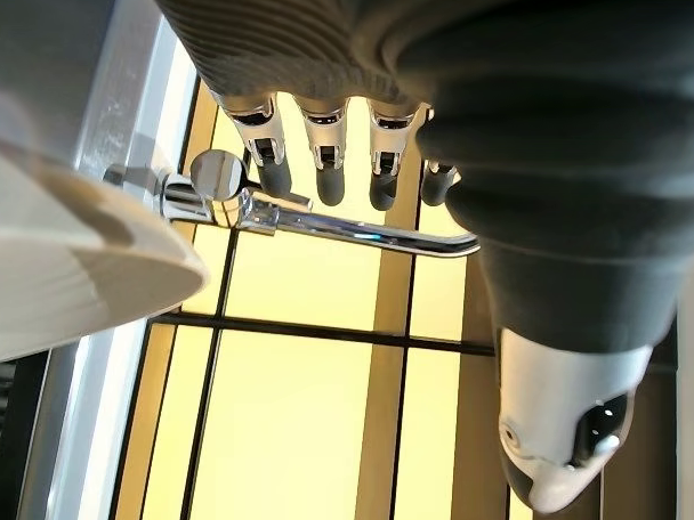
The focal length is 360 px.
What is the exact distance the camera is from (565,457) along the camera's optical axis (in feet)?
0.239

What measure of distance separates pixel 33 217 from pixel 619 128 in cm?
13.4

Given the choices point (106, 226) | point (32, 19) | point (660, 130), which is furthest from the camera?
point (32, 19)

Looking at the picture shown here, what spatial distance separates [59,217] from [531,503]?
5.79 inches

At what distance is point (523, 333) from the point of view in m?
0.071

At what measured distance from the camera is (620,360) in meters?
0.063

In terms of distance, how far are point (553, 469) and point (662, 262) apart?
0.049 meters

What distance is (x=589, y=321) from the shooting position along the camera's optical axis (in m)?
0.062

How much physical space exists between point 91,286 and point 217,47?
0.109 m

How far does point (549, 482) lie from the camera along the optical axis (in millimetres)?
76

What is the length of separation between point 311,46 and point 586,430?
94mm

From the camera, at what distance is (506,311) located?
0.071m

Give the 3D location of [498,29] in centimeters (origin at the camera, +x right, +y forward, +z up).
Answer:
(2.0, 4.9, 3.0)

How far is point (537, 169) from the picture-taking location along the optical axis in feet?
0.177

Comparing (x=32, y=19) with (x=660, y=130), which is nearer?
(x=660, y=130)

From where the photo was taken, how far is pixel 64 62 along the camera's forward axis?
0.189m

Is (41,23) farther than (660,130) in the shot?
Yes

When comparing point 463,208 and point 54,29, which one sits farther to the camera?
point 54,29

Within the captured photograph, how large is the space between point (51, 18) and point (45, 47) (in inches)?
0.68

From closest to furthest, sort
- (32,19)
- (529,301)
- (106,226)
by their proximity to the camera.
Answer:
(529,301), (106,226), (32,19)

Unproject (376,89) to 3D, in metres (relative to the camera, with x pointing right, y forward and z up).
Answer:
(0.007, 0.088, 0.041)

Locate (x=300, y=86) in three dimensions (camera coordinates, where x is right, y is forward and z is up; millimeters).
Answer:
(-11, 88, 41)

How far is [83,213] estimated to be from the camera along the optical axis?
0.367ft
